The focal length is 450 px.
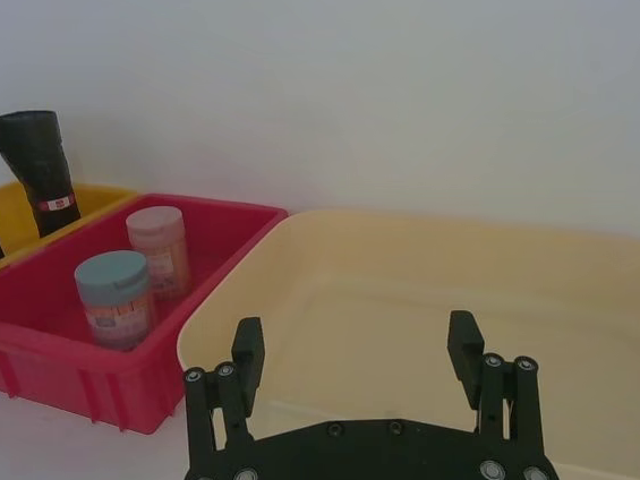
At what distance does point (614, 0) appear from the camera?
29.5 centimetres

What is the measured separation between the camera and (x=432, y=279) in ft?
1.414

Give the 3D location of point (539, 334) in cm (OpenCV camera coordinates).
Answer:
(18.4, 7.9, 36.6)

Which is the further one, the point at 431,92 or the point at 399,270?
the point at 399,270

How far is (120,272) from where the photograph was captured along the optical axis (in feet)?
1.069

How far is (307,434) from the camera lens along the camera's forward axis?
112mm

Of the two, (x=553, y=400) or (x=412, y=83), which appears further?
(x=412, y=83)

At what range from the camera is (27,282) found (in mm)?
374

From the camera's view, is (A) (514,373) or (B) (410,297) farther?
(B) (410,297)

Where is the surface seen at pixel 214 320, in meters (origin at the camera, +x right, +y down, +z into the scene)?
(-0.071, 0.055, 0.304)

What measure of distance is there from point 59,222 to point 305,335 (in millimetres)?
293

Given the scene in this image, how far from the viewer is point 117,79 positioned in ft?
1.537

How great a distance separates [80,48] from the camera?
1.520ft

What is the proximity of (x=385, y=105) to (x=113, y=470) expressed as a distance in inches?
13.36

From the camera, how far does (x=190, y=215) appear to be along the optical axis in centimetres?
49.2

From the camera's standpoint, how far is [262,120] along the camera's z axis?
0.439m

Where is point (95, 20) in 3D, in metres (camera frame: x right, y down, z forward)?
(-0.224, -0.219, 0.444)

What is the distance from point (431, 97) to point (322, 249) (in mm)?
176

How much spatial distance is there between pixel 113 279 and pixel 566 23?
0.374 metres

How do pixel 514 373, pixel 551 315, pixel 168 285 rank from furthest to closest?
1. pixel 168 285
2. pixel 551 315
3. pixel 514 373

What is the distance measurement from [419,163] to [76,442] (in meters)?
0.339

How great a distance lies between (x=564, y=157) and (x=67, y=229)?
44.7cm

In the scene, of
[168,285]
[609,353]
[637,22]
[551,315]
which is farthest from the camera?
[168,285]
